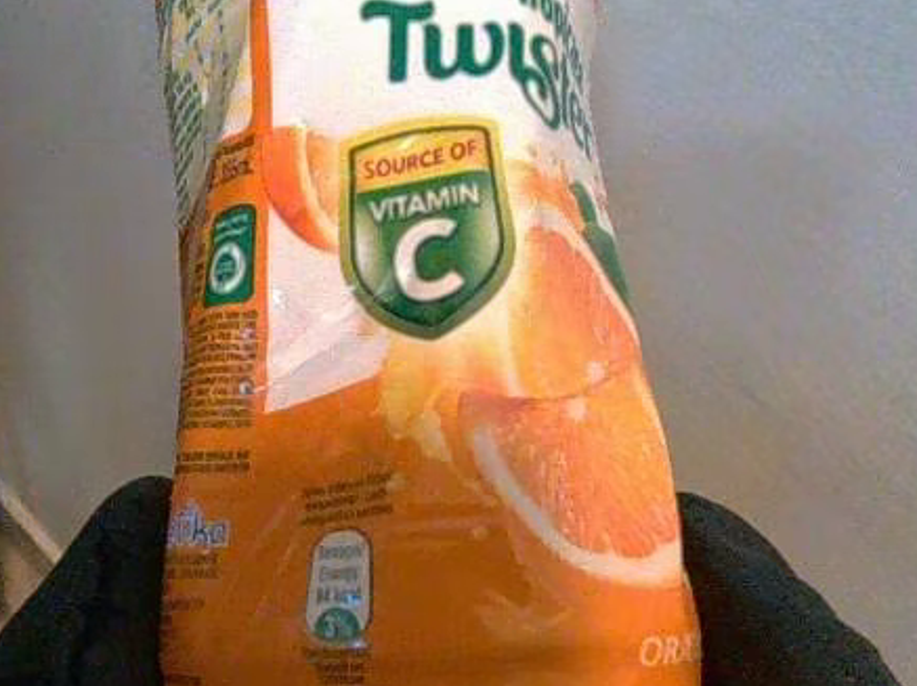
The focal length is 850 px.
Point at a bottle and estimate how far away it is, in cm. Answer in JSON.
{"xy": [431, 628], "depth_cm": 6.7}
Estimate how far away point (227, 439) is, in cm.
7.7
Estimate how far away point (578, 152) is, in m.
0.08
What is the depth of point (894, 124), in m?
0.17
